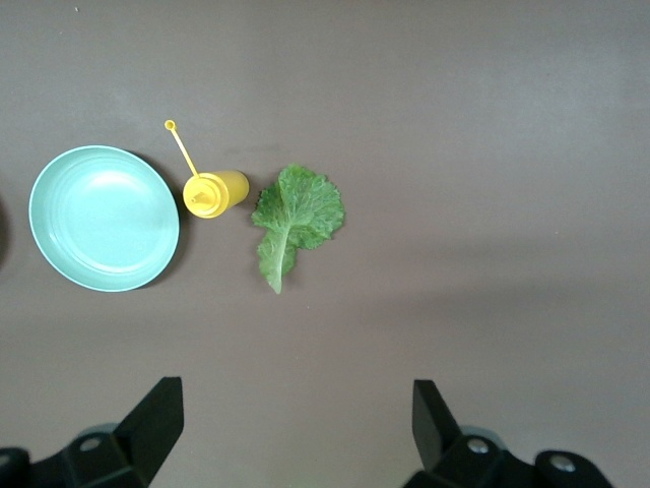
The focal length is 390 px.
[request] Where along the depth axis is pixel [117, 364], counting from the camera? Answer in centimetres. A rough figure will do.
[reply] about 59 centimetres
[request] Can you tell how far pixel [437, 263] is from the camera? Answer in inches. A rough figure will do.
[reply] about 23 inches
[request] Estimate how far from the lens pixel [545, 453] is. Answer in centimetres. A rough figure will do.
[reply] about 10 centimetres
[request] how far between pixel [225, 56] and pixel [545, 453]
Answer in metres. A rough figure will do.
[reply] about 0.54 metres
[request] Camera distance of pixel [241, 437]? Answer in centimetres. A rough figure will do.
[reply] about 62 centimetres
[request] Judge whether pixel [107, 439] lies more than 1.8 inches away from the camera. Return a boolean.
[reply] true
